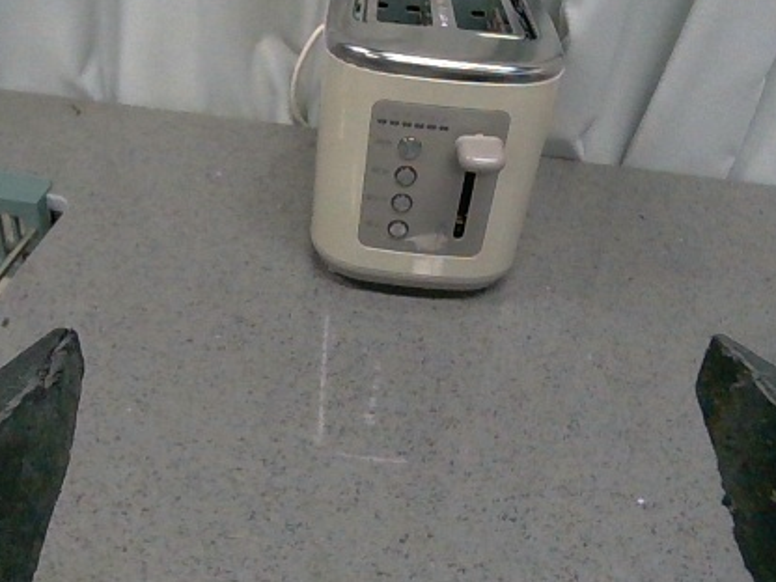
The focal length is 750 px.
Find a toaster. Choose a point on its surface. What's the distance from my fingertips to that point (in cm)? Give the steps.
Where the fingertips would meet: at (390, 355), depth ≈ 10.2 cm
Toaster: at (446, 55), depth ≈ 43.9 cm
Forward = object depth - fingertip depth = 43.9 - 10.2 = 33.7 cm
Right of the fingertips ≈ 6.8 cm
Down from the fingertips ≈ -11.6 cm
Distance = sqrt(forward^2 + right^2 + down^2) = sqrt(33.7^2 + 6.8^2 + (-11.6)^2) = 36.3 cm
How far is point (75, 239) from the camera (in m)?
0.577
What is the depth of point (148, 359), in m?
0.474
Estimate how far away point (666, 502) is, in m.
0.407
